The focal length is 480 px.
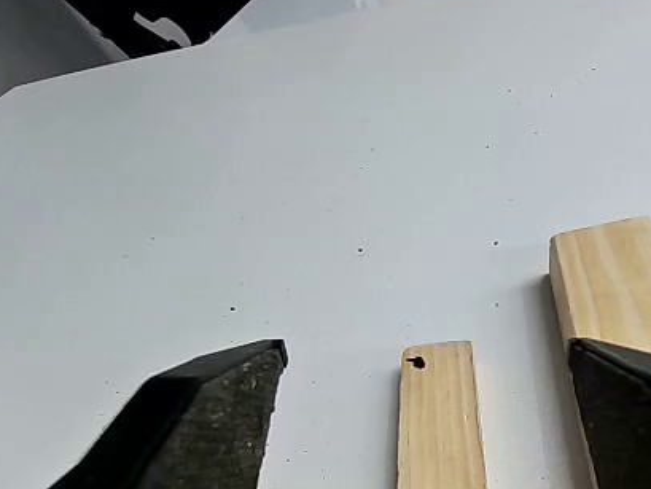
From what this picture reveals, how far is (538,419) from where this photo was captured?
0.453 feet

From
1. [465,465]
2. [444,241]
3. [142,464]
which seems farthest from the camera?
[444,241]

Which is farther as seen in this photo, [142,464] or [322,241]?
[322,241]

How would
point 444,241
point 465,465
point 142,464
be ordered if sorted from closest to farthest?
1. point 142,464
2. point 465,465
3. point 444,241

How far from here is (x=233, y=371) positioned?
0.08m

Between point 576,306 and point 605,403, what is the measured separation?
7.6cm

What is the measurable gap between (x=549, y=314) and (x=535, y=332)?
11 mm

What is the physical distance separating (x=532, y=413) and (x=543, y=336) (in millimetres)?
34

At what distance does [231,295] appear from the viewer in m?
0.25

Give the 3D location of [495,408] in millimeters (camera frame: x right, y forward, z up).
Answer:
(55, 146, -53)

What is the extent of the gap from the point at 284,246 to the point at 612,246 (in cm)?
16.6

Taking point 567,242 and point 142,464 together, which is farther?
point 567,242

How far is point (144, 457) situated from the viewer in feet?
0.20

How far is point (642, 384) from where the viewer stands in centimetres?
6.0

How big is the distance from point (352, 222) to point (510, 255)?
91 millimetres

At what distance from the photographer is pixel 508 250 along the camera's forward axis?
8.24 inches

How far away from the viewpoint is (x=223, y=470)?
0.242ft

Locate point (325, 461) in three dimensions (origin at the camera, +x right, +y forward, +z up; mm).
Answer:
(-1, 151, -70)

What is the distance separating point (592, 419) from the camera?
77mm

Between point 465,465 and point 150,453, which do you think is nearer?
point 150,453

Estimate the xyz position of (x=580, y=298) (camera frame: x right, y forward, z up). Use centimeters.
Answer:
(8.0, 14.2, -1.6)

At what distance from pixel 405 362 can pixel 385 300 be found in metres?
0.05

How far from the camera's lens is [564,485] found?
11.9 centimetres
